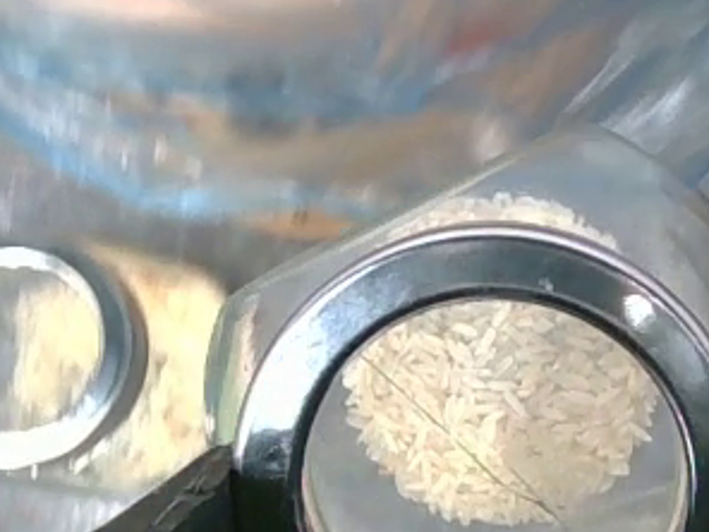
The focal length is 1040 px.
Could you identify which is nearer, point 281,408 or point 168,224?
point 281,408

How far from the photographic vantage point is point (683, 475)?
12.9 cm

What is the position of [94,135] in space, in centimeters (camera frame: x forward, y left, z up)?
(26.9, 6.2, 3.1)

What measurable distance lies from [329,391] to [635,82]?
123 millimetres

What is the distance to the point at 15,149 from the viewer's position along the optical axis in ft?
1.44

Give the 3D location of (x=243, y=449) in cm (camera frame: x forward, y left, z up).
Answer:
(13.4, 1.4, -2.3)

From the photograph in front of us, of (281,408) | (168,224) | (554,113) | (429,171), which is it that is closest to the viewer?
(281,408)

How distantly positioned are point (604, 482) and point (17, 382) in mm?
221

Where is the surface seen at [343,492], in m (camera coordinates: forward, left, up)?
(0.135, 0.001, -0.030)

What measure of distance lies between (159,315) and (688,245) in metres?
0.28

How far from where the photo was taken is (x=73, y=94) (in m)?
0.25

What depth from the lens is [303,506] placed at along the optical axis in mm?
134

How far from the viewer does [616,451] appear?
0.430 feet

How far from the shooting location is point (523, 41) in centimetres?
21.0

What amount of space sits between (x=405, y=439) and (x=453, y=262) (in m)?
0.02

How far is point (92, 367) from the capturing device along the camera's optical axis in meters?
0.31

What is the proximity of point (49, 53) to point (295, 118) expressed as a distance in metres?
0.06

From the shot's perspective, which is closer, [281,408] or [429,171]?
[281,408]

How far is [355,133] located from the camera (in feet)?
0.84

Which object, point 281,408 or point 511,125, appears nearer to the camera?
point 281,408

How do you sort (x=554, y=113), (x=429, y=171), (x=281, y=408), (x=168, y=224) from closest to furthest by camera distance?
1. (x=281, y=408)
2. (x=554, y=113)
3. (x=429, y=171)
4. (x=168, y=224)

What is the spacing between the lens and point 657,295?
126 millimetres
